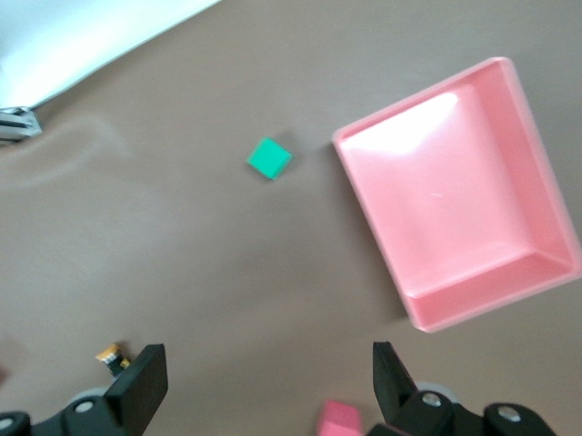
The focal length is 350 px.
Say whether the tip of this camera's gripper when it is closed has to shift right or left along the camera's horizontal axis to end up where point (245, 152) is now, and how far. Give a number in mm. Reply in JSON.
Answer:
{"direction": "left", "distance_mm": 69}

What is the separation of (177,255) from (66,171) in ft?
0.829

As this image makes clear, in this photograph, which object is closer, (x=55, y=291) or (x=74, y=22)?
(x=74, y=22)

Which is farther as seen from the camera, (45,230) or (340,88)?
(45,230)

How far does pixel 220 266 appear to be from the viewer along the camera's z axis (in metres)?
0.637

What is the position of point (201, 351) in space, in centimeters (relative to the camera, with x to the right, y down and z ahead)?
(-17.6, 25.2, 67.1)

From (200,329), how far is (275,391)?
18.7cm

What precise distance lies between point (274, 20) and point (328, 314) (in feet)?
1.652

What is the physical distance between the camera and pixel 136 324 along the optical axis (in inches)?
26.52

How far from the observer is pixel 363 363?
644 mm

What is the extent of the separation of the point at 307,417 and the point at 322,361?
125 millimetres

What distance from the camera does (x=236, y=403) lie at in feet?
2.242

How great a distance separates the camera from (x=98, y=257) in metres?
0.657

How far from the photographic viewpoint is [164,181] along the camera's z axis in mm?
619

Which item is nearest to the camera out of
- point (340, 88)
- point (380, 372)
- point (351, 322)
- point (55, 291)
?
point (380, 372)

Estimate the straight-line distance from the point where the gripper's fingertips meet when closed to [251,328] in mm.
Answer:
514

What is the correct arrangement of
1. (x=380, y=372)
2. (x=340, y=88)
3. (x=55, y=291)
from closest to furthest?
(x=380, y=372)
(x=340, y=88)
(x=55, y=291)

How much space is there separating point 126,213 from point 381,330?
1.659 feet

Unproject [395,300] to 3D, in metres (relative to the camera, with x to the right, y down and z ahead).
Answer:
(0.179, 0.142, 0.617)

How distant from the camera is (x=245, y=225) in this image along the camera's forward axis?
619 mm

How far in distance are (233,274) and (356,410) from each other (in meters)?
0.341

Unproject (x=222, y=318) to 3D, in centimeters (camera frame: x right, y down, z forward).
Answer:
(-13.2, 18.5, 65.5)

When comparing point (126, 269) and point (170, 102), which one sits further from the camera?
point (126, 269)

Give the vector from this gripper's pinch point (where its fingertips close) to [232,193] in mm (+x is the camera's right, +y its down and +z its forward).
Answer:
(-95, -104, 448)

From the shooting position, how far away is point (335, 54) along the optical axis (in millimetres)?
556

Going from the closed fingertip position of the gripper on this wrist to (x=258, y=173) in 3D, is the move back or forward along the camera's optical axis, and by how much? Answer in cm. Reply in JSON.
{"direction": "forward", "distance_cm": 43.7}

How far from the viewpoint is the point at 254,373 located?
669 millimetres
